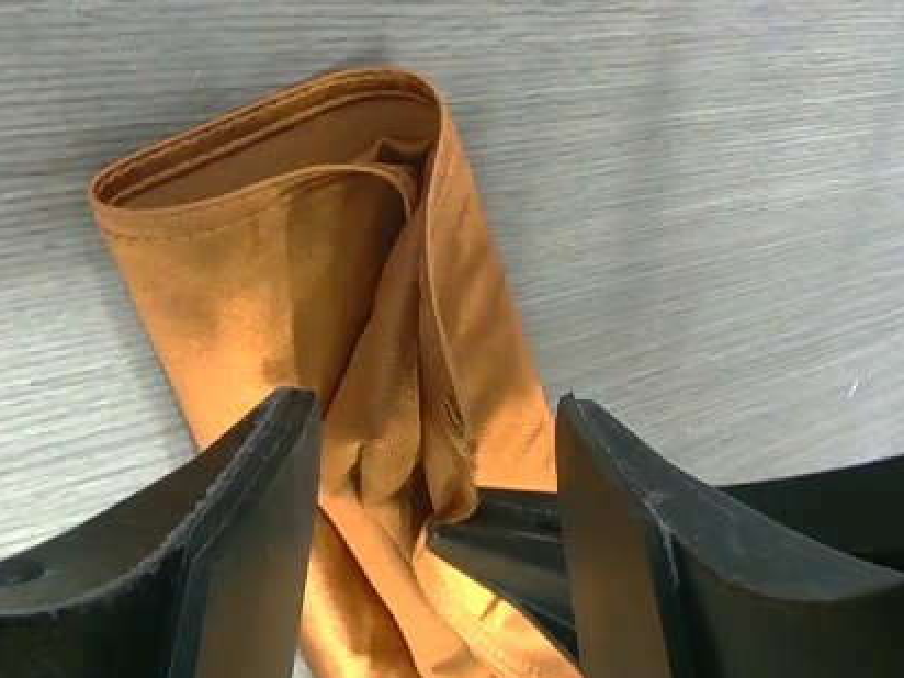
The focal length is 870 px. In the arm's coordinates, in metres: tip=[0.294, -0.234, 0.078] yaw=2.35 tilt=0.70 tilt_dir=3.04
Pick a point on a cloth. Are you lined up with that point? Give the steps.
Cloth: pixel (303, 242)
Going straight down, the gripper lands at: (321, 313)
Gap right in the picture ≈ -0.003 m
Gap up in the picture ≈ 0.017 m
Picture right, in the arm's axes = (cos(yaw), sin(yaw)) = (cos(2.35), sin(2.35)) = (-0.703, 0.711)
Picture up, in the arm's axes = (-sin(yaw), cos(yaw)) = (-0.711, -0.703)
Move = gap right * picture right + gap up * picture up = -0.003 * (-0.703, 0.711) + 0.017 * (-0.711, -0.703) = (-0.010, -0.014) m
Goal = tip + move = (0.294, -0.234) + (-0.010, -0.014) = (0.284, -0.248) m
Distance to move = sqrt((-0.010)^2 + (-0.014)^2) = 0.017 m
Lined up (within 0.02 m)? 0.017 < 0.02, so yes
